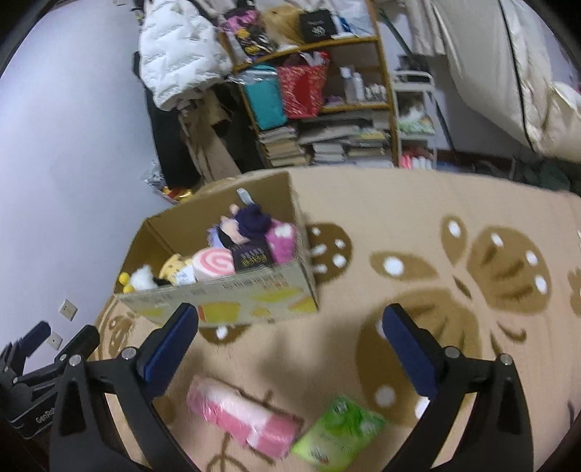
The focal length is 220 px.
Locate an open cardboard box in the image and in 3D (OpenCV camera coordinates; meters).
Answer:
(225, 301), at (-0.068, 0.063, 0.219)

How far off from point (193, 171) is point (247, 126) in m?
0.40

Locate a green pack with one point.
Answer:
(337,432)

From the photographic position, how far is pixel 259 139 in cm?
106.8

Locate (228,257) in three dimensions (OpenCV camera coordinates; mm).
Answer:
(-79, 21, 278)

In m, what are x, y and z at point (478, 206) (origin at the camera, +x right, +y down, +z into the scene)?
(0.332, -0.062, 0.290)

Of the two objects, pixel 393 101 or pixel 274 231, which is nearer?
pixel 274 231

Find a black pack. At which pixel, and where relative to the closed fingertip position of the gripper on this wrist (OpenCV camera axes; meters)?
[252, 258], offset (-0.044, -0.017, 0.117)

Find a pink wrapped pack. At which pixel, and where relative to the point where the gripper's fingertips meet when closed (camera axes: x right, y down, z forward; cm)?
(243,421), offset (-4.9, 14.6, 3.8)

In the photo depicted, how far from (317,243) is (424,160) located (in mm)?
961

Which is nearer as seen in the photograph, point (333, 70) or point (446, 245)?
point (446, 245)

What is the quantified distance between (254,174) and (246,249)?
39.0 cm

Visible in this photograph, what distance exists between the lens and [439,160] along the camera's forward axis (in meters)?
1.07

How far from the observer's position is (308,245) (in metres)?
0.33

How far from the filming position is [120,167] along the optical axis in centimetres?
89.9

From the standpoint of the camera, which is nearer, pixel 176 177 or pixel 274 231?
pixel 274 231

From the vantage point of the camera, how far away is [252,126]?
43.85 inches

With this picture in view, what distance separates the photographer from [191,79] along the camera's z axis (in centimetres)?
61.6

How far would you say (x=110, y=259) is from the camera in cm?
92.1

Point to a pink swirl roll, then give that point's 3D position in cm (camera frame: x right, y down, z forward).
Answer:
(212, 265), at (-9.6, 3.0, 26.2)

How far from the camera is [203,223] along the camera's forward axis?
1.059 ft

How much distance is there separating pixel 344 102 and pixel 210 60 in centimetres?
63.8
